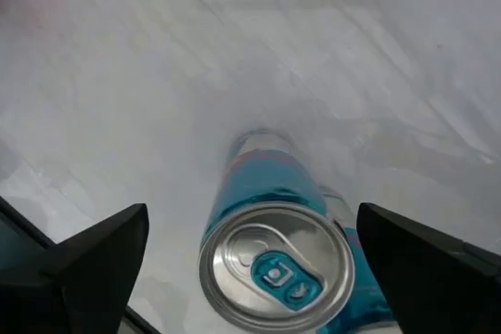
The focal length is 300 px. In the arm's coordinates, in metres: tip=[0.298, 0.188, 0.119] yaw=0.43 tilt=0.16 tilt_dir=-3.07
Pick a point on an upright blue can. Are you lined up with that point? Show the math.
Upright blue can: pixel (276, 270)
Where the gripper would land: (257, 217)
Gap right in the image ~ 0.007 m
Gap up in the image ~ -0.013 m
Image right, in the arm's axes = (cos(yaw), sin(yaw)) = (cos(0.43), sin(0.43)) = (0.909, 0.417)
Image up, in the arm's axes = (-sin(yaw), cos(yaw)) = (-0.417, 0.909)
Move = gap right * image right + gap up * image up = 0.007 * (0.909, 0.417) + (-0.013) * (-0.417, 0.909) = (0.012, -0.009) m
Target = tip + move = (0.298, 0.188) + (0.012, -0.009) = (0.310, 0.179) m
Length of the move = sqrt(0.012**2 + (-0.009)**2) = 0.015 m
Lined up (within 0.02 m)? 0.015 < 0.02, so yes
